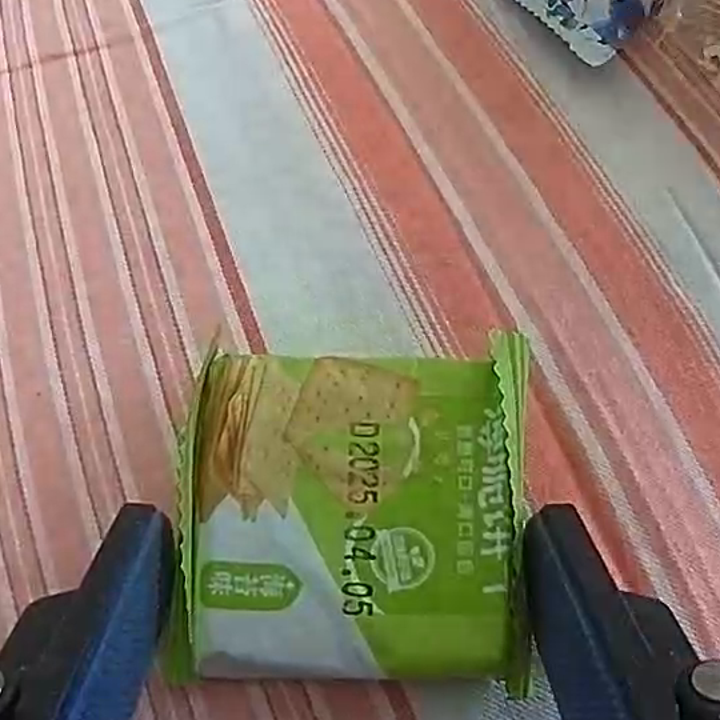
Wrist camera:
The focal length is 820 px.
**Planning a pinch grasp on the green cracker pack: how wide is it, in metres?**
Approximately 0.050 m.

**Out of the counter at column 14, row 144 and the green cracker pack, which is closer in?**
The closer one is the green cracker pack.

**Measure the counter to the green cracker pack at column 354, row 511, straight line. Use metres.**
About 0.115 m apart.

